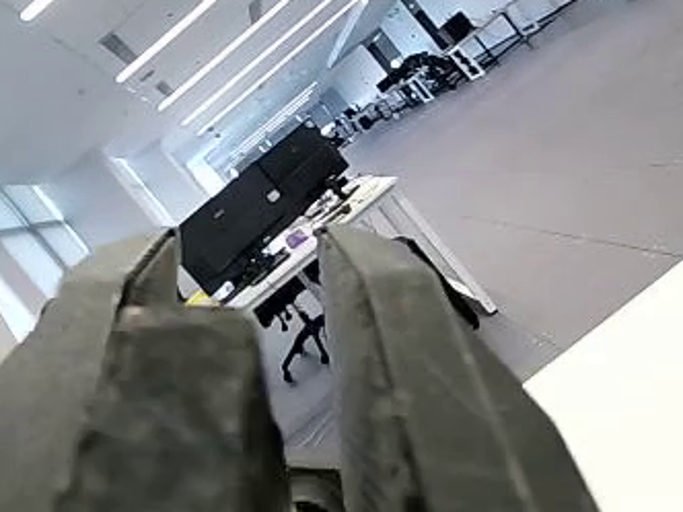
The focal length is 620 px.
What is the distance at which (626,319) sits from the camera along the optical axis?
0.71 m

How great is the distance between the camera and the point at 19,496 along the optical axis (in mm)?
53

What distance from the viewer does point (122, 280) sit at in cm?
7.3

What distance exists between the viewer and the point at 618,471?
21.40 inches

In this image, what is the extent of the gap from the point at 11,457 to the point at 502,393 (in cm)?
4.9

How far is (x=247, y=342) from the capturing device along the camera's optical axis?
0.07 meters

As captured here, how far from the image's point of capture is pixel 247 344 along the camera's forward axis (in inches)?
2.55

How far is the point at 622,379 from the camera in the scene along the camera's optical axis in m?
0.64

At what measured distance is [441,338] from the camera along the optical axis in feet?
0.23

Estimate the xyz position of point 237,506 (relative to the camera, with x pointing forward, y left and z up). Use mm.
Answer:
(55, 9, -21)

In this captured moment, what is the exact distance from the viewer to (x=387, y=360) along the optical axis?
69 mm

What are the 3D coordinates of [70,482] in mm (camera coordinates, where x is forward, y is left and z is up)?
(53, 23, -19)

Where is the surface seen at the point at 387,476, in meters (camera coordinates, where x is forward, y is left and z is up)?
(0.064, -0.004, -0.021)
